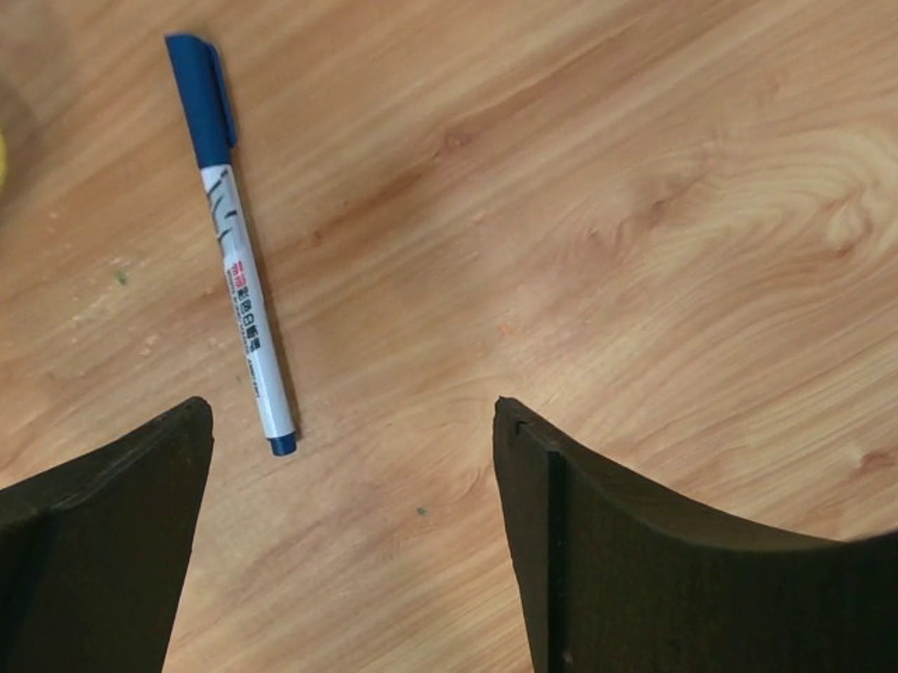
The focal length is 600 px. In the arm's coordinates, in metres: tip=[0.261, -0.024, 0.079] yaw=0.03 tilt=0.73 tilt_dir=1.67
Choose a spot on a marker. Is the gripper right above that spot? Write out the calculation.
Marker: pixel (194, 55)
Where the gripper would land: (370, 364)
Error right in the picture ≈ -0.054 m
Error up in the picture ≈ 0.100 m
Picture right, in the arm's axes = (cos(yaw), sin(yaw)) = (cos(0.03), sin(0.03)) = (1.000, 0.030)
Picture up, in the arm's axes = (-sin(yaw), cos(yaw)) = (-0.030, 1.000)
Move = error right * picture right + error up * picture up = -0.054 * (1.000, 0.030) + 0.100 * (-0.030, 1.000) = (-0.057, 0.098) m
Goal = tip + move = (0.261, -0.024) + (-0.057, 0.098) = (0.204, 0.074) m
Length of the move = sqrt((-0.057)^2 + 0.098^2) = 0.113 m
Lined up (within 0.02 m)? 0.113 >= 0.02, so no
